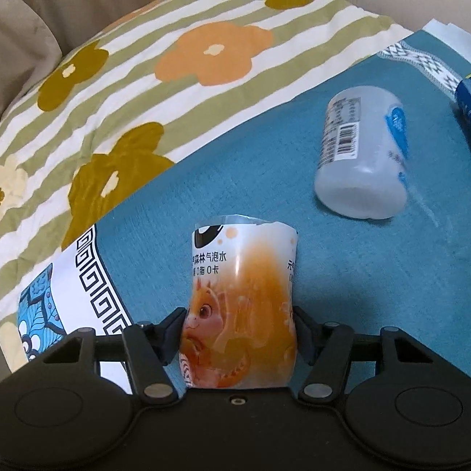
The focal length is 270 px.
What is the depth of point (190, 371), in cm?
11.1
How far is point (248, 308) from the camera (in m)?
0.111
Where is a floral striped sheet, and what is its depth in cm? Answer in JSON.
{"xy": [128, 91], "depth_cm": 50.8}
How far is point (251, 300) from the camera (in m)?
0.112
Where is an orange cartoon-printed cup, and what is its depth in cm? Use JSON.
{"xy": [242, 301], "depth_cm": 11.2}
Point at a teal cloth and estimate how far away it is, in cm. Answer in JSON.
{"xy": [371, 283], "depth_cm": 16.7}
